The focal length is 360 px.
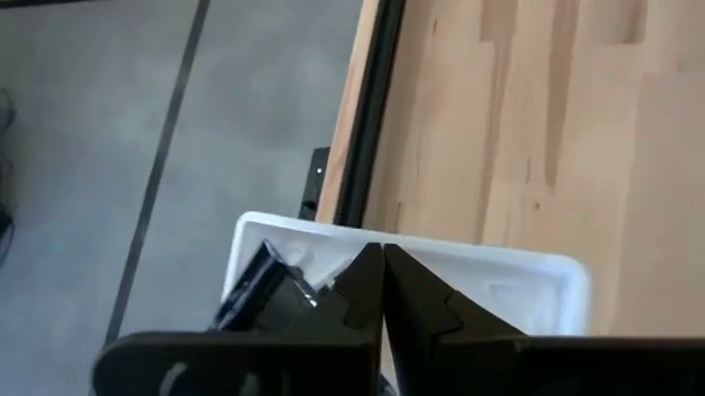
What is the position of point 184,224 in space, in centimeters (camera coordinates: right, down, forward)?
(-68.7, 9.3, 143.2)

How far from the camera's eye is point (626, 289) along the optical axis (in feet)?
0.739

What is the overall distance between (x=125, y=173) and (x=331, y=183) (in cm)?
167.1

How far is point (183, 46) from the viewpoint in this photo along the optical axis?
1.635 meters

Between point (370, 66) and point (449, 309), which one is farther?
point (370, 66)

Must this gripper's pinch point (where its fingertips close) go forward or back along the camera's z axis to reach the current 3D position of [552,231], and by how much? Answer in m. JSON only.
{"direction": "forward", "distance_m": 0.136}

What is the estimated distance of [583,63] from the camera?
0.258 metres

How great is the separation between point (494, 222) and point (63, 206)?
6.990 feet

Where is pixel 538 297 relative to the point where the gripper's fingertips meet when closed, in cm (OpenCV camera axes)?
(5.5, 1.5, 1.7)

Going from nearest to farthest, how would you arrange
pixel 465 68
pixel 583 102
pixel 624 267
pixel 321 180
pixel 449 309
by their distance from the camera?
1. pixel 449 309
2. pixel 624 267
3. pixel 583 102
4. pixel 465 68
5. pixel 321 180

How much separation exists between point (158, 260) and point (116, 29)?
1284 mm

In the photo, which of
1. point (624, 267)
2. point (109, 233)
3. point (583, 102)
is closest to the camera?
point (624, 267)

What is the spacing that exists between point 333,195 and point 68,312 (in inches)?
73.81

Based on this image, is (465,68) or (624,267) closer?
(624,267)

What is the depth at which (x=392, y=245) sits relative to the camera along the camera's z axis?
10.4cm

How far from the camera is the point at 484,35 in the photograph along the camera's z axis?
0.947 ft

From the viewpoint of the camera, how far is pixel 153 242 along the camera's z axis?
1476 millimetres

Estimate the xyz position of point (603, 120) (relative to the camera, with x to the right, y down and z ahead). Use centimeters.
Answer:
(17.3, -5.7, 24.7)

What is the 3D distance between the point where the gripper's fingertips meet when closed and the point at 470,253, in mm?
36

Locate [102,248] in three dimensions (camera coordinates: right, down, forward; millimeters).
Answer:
(-1127, 207, 1580)

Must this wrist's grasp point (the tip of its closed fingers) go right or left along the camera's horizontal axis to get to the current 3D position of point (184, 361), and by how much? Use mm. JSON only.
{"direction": "left", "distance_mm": 27}

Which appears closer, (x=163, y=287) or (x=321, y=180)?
(x=321, y=180)

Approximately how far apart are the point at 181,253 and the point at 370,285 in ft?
4.983

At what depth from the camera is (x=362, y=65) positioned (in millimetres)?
316

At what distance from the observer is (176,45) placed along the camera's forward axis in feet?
5.418

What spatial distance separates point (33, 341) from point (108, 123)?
1.074m

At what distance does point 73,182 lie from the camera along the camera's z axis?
174.2 cm
